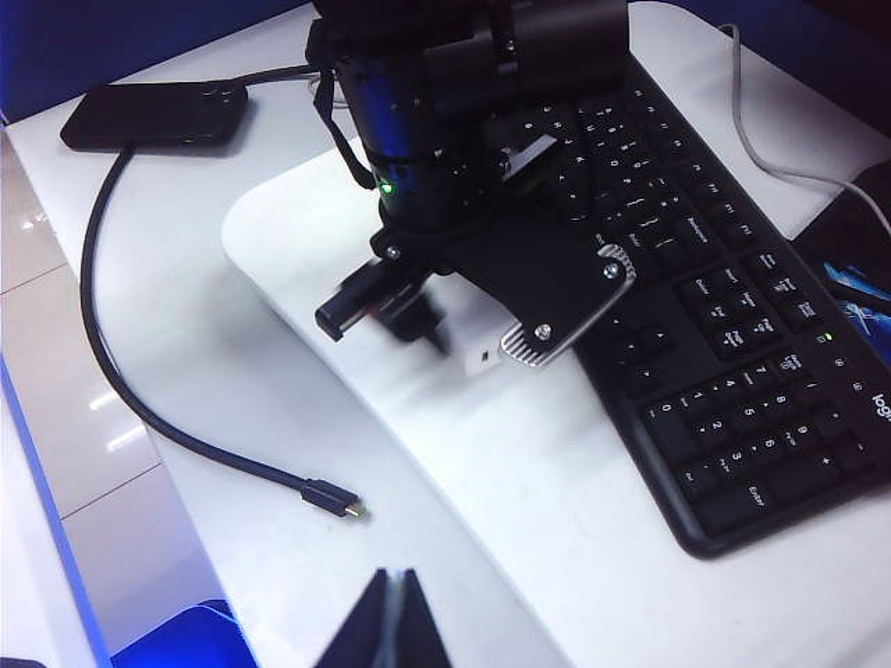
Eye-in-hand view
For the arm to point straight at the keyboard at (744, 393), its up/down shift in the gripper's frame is 133 mm down.
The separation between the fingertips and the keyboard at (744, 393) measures 310 mm.
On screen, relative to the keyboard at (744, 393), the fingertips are lower.
